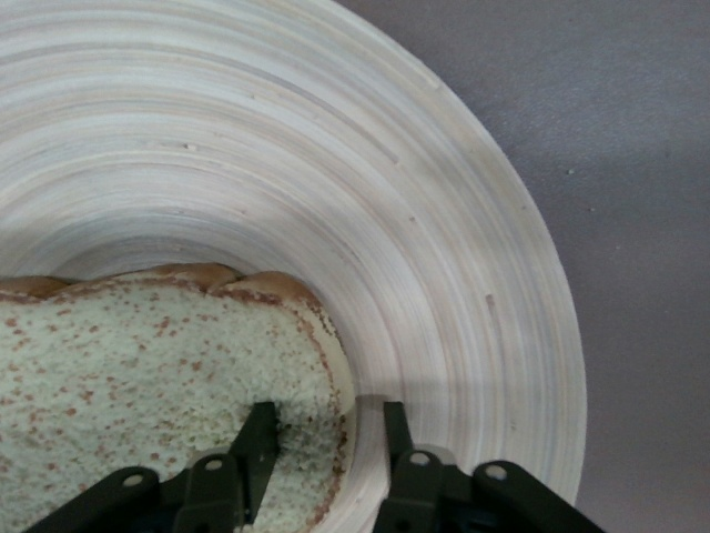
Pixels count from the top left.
estimated depth of the plate seen at <445, 243> = 6 inches
camera range to the bread seen at <143, 355> = 6 inches
camera range to pixel <560, 422> = 6 inches
pixel <93, 148> depth estimate = 6 inches
pixel <642, 36> observed depth = 6 inches
pixel <32, 182> distance to camera = 6 inches
pixel <494, 242> camera depth = 6 inches
